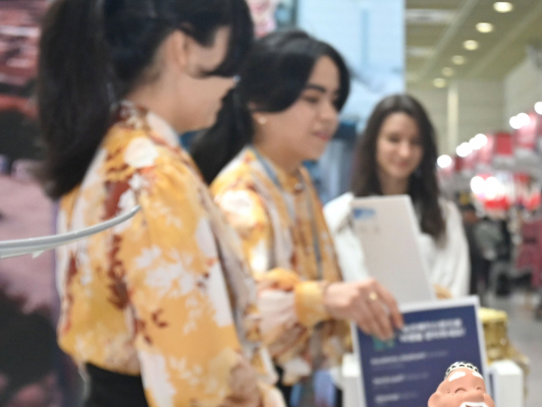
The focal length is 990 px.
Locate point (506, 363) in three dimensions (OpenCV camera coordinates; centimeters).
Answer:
(64, 43, 264)

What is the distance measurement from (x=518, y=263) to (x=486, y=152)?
14.2ft

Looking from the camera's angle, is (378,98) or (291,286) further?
(378,98)

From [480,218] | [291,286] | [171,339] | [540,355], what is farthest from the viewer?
[480,218]

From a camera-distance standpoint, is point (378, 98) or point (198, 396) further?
point (378, 98)

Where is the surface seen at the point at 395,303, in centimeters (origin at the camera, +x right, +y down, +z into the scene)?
(26, 21, 208)

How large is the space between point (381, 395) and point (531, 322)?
35.6ft

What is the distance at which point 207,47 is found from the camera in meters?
1.87

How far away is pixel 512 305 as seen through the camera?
1534 cm

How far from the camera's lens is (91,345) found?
5.49 ft

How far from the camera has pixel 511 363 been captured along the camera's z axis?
2649 mm

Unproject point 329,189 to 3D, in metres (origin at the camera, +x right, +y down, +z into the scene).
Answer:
(0.25, -0.06, 4.27)

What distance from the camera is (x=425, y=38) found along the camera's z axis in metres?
18.1

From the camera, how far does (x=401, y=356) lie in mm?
2248

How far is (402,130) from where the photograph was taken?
3.39 metres

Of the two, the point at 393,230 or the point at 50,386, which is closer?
the point at 393,230

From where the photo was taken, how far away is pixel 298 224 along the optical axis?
8.76 feet

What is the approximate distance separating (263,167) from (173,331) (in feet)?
3.37

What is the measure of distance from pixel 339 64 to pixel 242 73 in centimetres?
30

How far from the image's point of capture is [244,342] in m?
1.74

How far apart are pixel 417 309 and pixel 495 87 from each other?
73.6 ft

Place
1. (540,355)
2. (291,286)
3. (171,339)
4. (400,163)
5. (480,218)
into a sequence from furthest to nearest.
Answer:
(480,218) → (540,355) → (400,163) → (291,286) → (171,339)

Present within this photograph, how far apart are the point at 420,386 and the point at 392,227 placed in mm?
434
